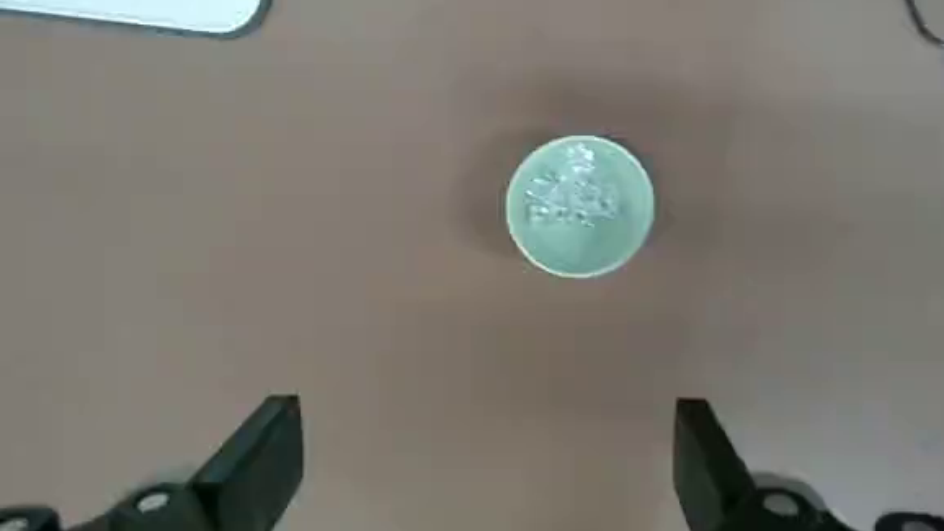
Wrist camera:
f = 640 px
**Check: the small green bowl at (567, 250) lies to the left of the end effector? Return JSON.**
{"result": false}

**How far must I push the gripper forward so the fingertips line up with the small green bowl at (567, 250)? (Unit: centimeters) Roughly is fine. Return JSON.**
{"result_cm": 40}

